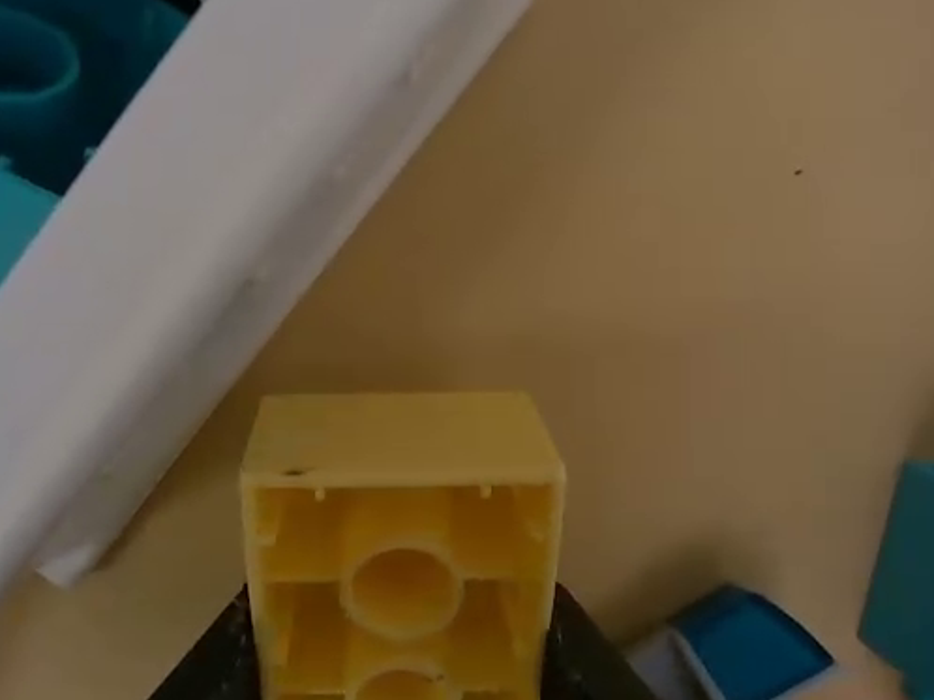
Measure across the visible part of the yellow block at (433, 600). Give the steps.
Real size ≈ 3.2 cm
Opposite edges: (250, 600), (552, 600)
Apparent size = 552 - 250 = 302 px
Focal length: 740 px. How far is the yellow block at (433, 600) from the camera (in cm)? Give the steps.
Distance = focal length * real size / apparent size = 740 * 3.2 / 302 = 7.8 cm
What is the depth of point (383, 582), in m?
0.081
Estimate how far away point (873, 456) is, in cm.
10.6
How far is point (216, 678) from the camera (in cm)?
7.0
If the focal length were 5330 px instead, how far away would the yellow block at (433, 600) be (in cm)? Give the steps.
Distance = focal length * real size / apparent size = 5330 * 3.2 / 302 = 56.5 cm
